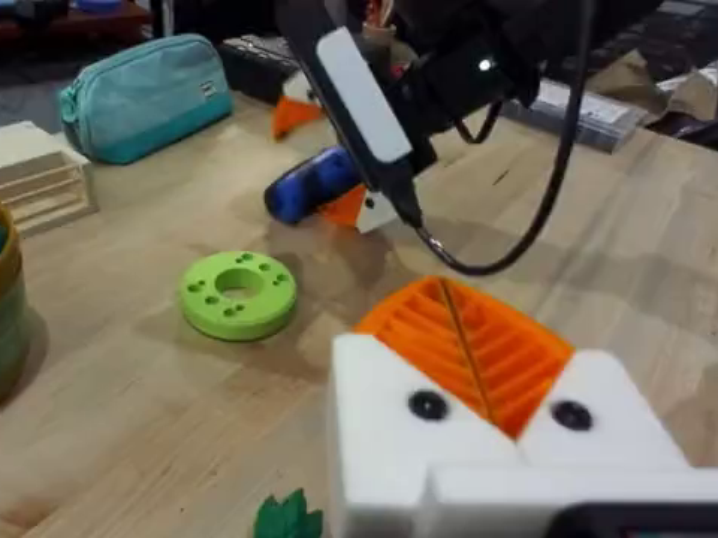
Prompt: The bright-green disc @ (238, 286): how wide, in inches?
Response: 3.3 in

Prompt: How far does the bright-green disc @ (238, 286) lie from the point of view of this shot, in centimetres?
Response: 43.6 cm

